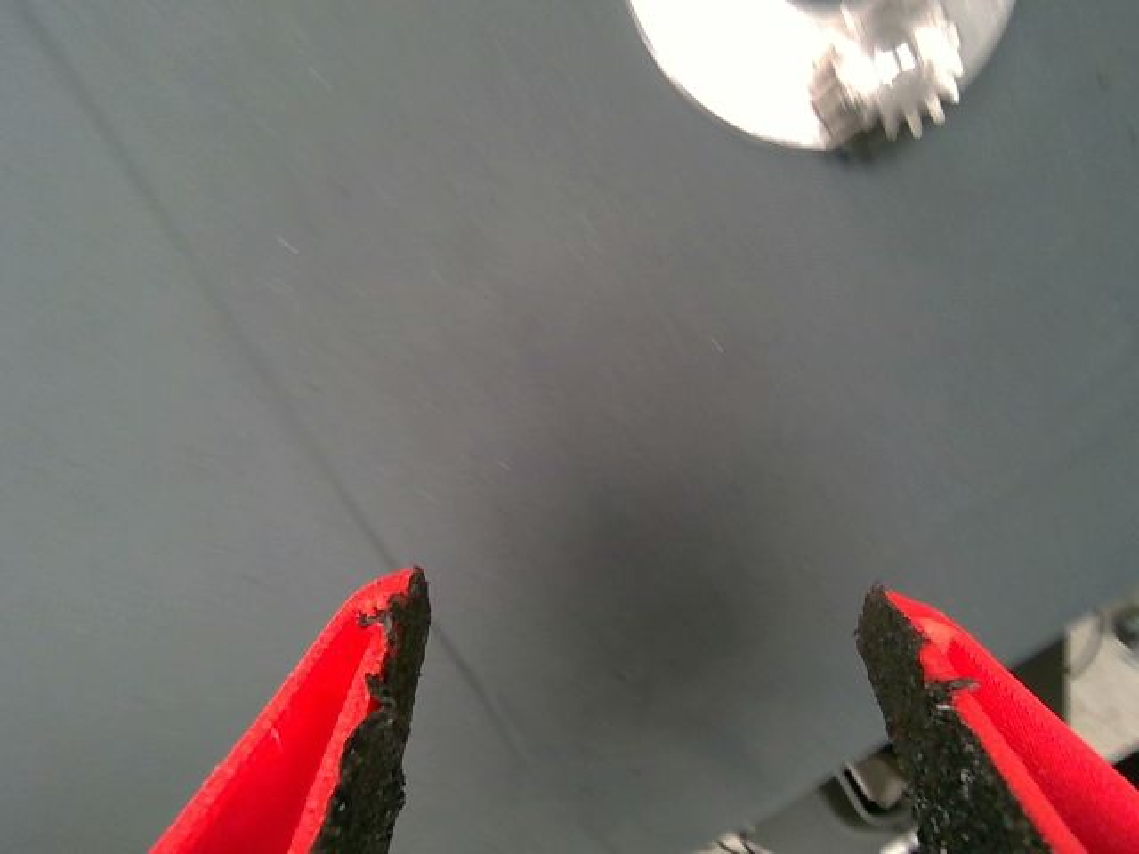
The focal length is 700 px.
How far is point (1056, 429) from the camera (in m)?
0.254
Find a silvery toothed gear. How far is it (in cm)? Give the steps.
Pixel: (796, 72)
Edges: (666, 74), (976, 74)
Apparent size = 976 - 666 = 310 px
Real size: about 10.8 cm
Distance = focal length * real size / apparent size = 700 * 10.8 / 310 = 24.4 cm
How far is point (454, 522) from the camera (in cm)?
24.1
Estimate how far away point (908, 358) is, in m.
0.247
